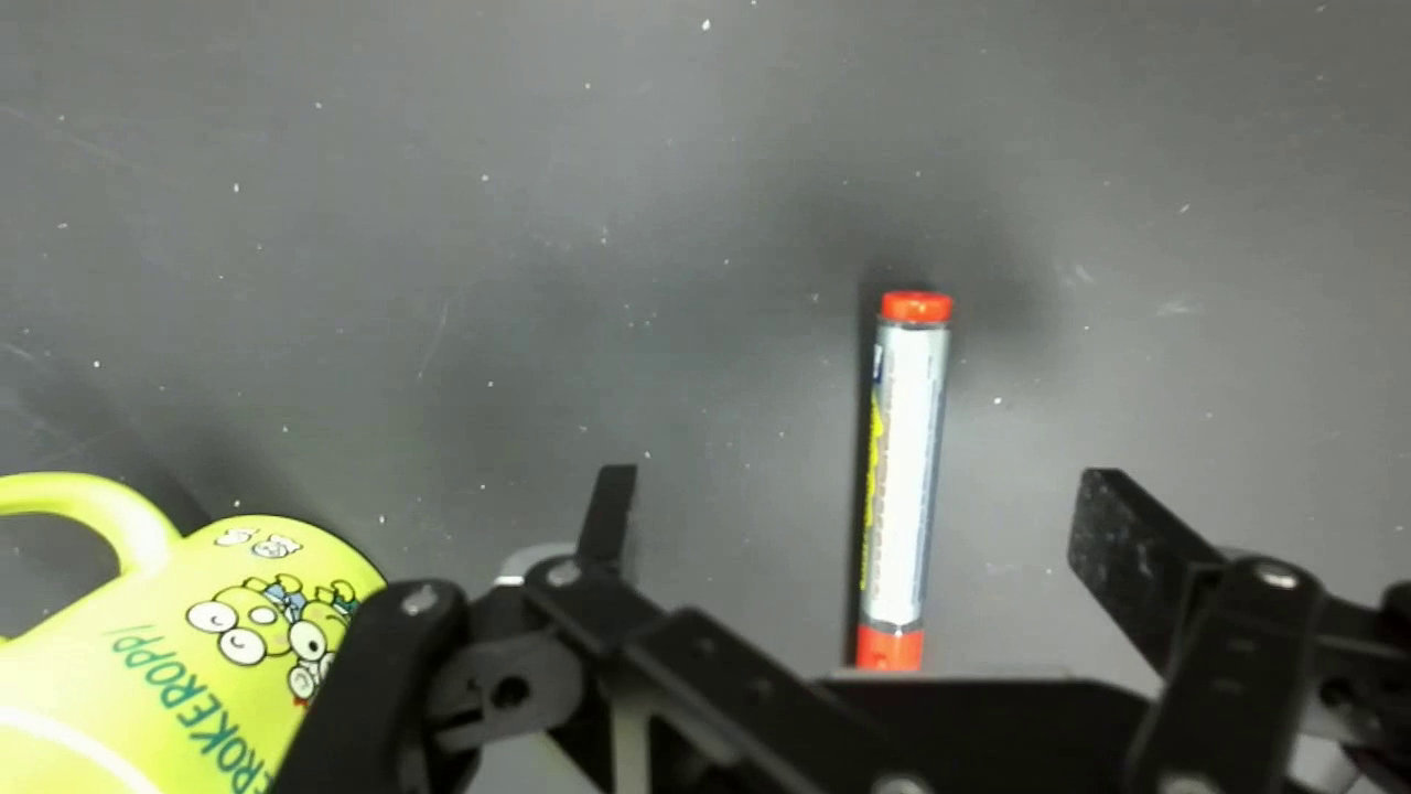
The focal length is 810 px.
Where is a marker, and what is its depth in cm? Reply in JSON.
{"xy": [906, 475], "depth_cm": 21.2}
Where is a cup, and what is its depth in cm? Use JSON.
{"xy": [211, 663], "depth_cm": 18.5}
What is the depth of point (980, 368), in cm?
22.1
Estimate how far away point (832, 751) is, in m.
0.074
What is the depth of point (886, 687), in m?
0.095
